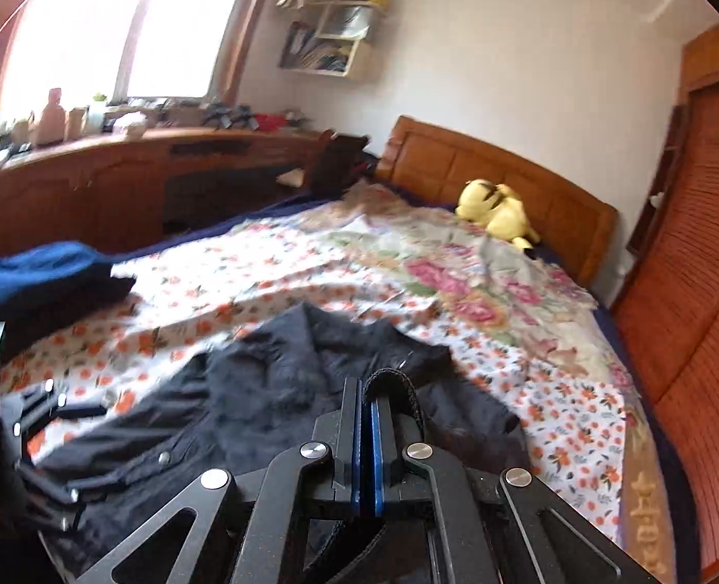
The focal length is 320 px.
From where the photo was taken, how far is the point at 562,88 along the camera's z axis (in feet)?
4.403

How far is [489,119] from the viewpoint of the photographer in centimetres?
161.6

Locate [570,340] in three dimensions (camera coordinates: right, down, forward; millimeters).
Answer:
(650, 141, 819)

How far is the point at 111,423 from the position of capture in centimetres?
27.2

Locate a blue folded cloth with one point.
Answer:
[31, 270]

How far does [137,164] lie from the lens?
0.928m

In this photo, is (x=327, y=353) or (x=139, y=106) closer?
(x=327, y=353)

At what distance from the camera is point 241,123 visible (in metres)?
1.525

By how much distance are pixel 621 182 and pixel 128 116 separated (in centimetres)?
255.6

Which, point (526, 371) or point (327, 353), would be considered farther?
point (526, 371)

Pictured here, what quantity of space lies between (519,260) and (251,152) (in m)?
1.453

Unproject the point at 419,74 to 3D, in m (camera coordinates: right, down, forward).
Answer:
(0.377, -1.409, 1.679)

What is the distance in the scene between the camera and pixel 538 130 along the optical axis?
4.949 ft

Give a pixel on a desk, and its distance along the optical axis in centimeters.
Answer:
(108, 177), 83.7 centimeters

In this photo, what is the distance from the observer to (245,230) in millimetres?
906

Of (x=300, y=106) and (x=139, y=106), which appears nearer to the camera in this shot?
(x=139, y=106)

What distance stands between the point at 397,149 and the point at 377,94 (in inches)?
17.64

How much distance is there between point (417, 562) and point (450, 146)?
1.933 meters

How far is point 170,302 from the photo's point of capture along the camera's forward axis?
0.529 metres
